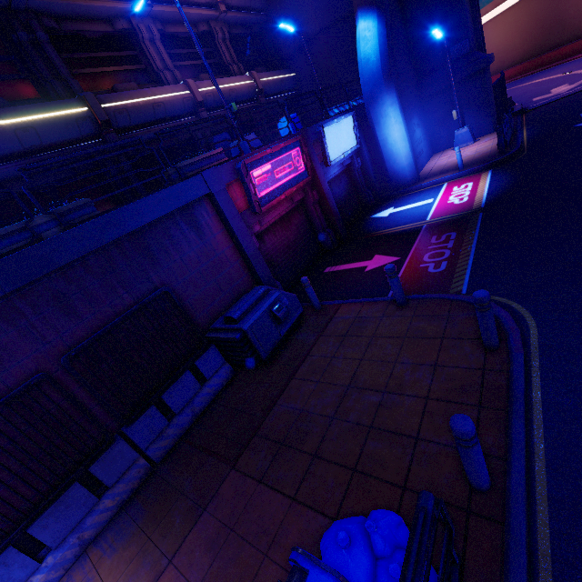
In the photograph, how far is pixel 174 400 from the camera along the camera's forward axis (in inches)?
251

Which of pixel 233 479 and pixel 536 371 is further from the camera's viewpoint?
pixel 233 479

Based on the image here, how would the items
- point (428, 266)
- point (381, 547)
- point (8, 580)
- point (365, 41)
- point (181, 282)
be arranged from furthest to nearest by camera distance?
1. point (365, 41)
2. point (428, 266)
3. point (181, 282)
4. point (8, 580)
5. point (381, 547)

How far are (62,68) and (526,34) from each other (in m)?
49.8

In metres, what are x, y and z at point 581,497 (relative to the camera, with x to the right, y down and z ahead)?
(3.04, 2.16, 3.04)

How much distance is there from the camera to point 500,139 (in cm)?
1304

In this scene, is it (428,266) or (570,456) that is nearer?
(570,456)

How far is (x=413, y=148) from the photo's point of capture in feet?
53.8

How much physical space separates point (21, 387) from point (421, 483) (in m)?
6.06

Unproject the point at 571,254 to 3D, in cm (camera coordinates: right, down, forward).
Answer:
(592, -78, 614)

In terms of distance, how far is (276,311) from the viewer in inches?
288

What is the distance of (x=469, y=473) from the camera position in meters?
3.22

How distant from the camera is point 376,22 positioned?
1385cm

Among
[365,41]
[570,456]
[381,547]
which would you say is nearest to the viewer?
[381,547]

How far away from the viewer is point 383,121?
14516 mm

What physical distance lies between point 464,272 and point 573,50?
42.9 meters

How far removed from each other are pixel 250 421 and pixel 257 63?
73.0 feet

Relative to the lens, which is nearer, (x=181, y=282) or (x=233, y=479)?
(x=233, y=479)

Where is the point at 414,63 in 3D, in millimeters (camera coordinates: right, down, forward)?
(7589, -14029, 17922)

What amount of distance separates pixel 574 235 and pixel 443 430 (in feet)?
19.6

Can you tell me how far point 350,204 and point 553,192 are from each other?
847 cm

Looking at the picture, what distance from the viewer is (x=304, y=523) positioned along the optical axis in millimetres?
3816

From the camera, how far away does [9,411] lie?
4871 millimetres
